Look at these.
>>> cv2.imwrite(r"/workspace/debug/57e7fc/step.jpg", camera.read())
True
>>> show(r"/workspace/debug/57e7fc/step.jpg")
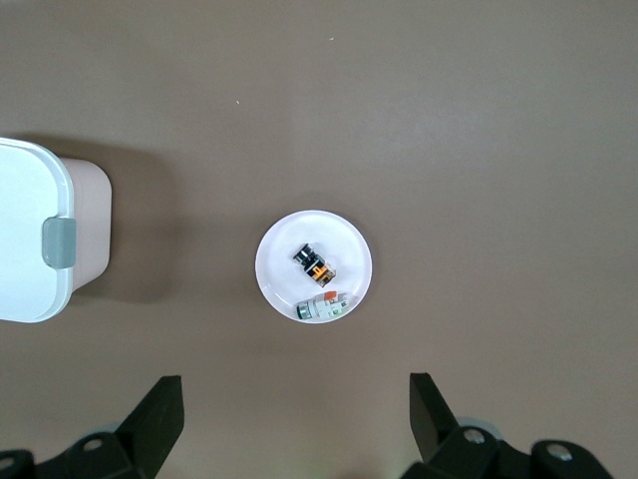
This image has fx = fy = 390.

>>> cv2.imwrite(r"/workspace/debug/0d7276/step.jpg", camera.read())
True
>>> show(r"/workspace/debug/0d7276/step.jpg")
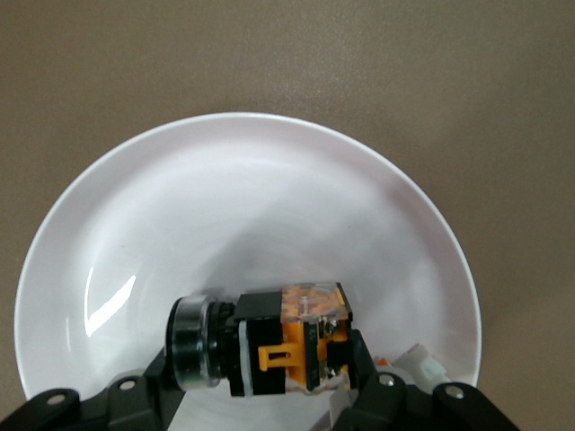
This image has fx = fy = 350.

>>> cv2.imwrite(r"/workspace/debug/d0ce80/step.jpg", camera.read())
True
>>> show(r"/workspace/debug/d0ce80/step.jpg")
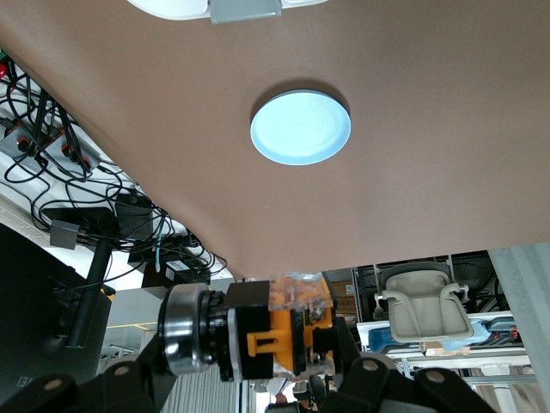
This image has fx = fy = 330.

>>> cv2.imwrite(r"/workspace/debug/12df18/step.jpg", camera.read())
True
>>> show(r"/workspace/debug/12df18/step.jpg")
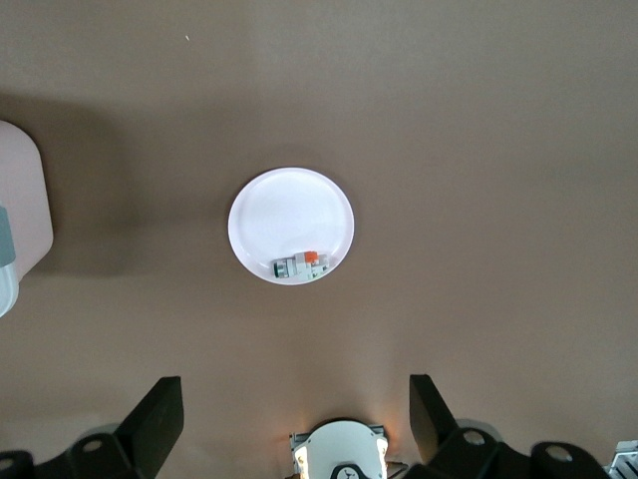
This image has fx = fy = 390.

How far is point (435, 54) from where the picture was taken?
approx. 0.508 meters
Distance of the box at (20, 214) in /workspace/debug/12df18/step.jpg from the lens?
approx. 0.450 meters
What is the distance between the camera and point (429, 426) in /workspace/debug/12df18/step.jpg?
approx. 0.119 meters
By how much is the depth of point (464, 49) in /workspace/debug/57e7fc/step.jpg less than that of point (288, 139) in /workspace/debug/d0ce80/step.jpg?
0.106 meters
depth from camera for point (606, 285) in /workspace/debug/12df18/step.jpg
approx. 0.685 meters
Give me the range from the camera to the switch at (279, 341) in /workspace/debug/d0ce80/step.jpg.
approx. 0.121 meters
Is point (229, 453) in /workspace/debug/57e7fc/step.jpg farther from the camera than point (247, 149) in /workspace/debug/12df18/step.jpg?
yes
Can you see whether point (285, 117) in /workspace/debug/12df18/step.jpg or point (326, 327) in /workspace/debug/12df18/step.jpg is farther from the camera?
point (326, 327) in /workspace/debug/12df18/step.jpg
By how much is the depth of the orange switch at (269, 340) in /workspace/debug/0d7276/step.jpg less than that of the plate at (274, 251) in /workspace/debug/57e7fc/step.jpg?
0.503 meters
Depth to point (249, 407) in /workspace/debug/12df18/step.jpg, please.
approx. 0.727 meters
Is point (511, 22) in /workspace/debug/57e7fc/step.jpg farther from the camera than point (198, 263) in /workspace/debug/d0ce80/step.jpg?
no
